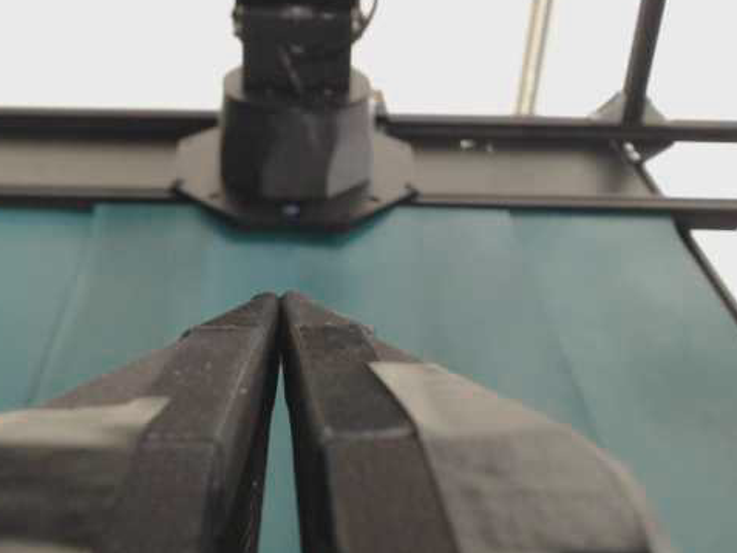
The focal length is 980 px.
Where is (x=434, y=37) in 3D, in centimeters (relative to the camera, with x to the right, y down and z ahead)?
(9.2, -33.1, 137.0)

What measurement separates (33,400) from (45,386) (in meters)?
0.013

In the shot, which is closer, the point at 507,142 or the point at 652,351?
the point at 652,351

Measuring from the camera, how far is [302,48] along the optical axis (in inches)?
27.98

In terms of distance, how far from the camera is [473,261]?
730 millimetres

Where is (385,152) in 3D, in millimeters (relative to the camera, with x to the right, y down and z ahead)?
(15, -109, 862)

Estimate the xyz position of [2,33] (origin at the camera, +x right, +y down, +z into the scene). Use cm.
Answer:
(-53.2, -35.4, 139.6)

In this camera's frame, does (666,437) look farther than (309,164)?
No

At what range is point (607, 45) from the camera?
1.378 metres

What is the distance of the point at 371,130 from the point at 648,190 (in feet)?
0.796

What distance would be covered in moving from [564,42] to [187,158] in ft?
2.374

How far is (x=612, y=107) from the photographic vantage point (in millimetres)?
948

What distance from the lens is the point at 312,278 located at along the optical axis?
70.1 centimetres

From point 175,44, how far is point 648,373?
0.994 meters

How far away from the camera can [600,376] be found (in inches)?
24.44

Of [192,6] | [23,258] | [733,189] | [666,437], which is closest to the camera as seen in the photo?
[666,437]

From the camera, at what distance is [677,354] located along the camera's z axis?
64.4 cm

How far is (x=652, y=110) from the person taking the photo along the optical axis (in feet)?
3.100

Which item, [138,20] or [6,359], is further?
[138,20]

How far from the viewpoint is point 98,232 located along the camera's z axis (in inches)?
29.32

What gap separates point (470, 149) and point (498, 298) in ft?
0.822

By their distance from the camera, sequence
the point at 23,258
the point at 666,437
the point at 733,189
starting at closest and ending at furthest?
1. the point at 666,437
2. the point at 23,258
3. the point at 733,189
